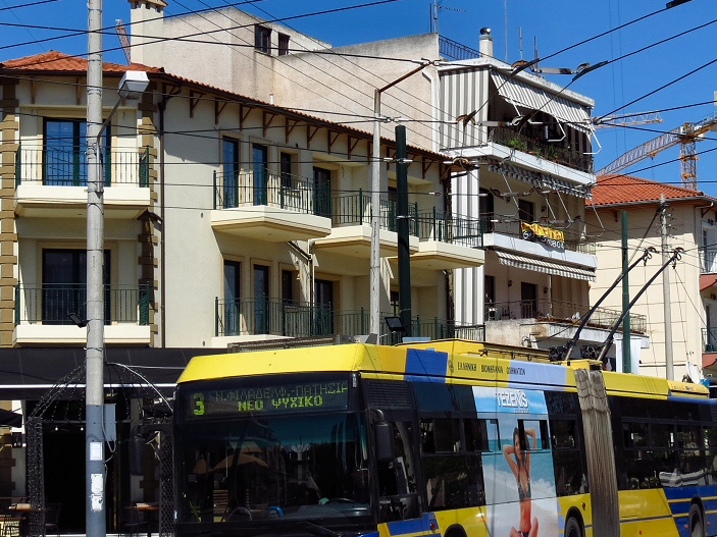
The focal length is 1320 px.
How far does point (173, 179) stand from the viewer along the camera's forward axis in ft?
107

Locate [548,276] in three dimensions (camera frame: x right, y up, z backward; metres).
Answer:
(6.87, -0.30, -48.07)

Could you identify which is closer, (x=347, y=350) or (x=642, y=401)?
(x=347, y=350)

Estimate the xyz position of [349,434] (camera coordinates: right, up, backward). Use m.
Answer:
(-0.10, -1.72, -13.64)

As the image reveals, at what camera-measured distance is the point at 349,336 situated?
1561 cm

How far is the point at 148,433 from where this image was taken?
28533 mm

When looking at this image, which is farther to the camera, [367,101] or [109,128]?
[367,101]

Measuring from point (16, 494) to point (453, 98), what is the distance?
2000 centimetres

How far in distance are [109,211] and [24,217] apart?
2009mm

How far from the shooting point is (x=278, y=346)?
51.0 feet

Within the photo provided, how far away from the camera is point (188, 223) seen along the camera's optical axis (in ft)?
108

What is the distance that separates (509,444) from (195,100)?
18.1 meters

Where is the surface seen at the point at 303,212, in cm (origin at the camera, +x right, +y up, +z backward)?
(-147, 149, -3518)

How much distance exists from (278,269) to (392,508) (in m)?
22.1

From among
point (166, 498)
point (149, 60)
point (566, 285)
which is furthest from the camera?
point (566, 285)

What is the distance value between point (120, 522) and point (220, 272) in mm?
6786

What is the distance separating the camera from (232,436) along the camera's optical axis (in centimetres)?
1401

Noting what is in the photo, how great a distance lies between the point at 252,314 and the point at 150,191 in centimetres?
466

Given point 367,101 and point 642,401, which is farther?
point 367,101

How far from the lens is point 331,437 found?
13.7 m

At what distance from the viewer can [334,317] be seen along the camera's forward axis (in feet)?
124

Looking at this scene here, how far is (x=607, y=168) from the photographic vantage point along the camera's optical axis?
63.0 m

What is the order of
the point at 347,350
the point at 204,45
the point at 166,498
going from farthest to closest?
1. the point at 204,45
2. the point at 166,498
3. the point at 347,350
